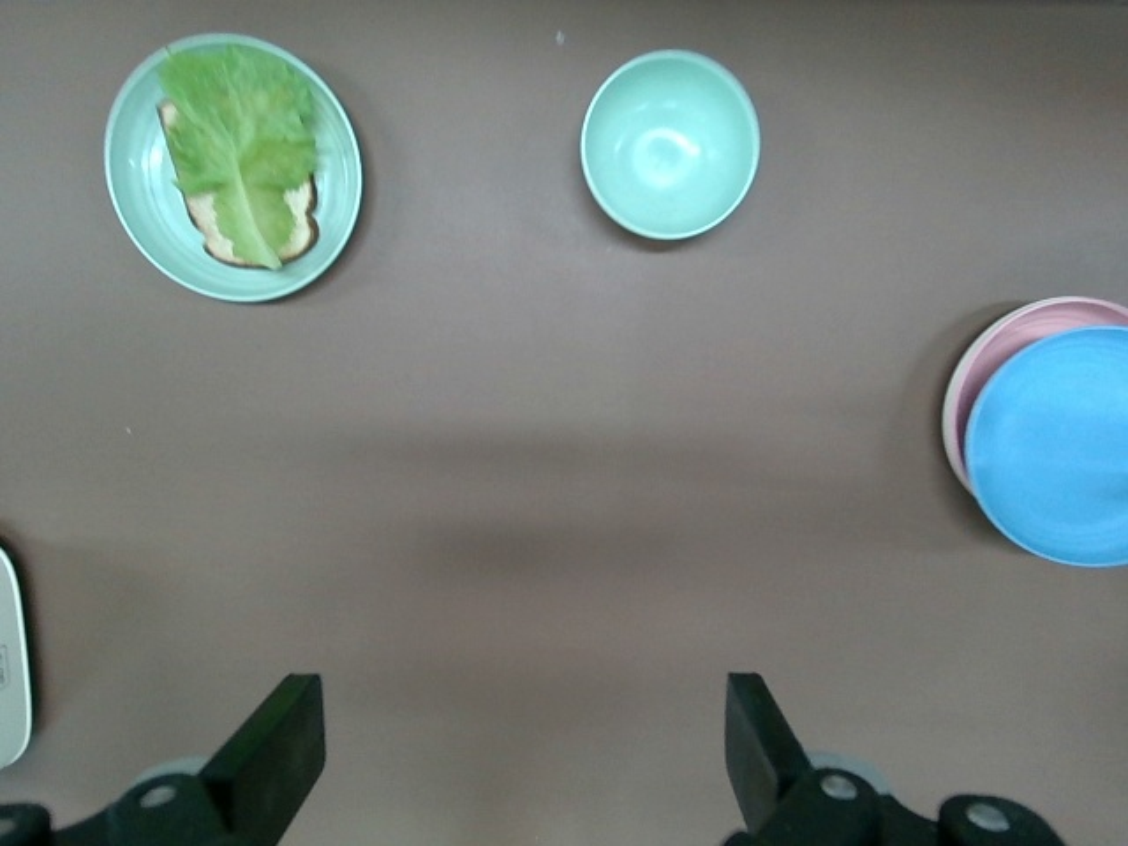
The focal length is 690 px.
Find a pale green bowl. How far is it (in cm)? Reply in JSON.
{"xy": [672, 127], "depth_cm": 55.5}
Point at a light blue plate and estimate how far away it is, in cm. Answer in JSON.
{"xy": [150, 210], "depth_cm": 55.3}
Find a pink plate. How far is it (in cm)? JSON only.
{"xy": [1044, 318], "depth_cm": 57.7}
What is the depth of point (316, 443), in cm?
59.8
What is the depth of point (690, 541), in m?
0.620
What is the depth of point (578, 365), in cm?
59.2
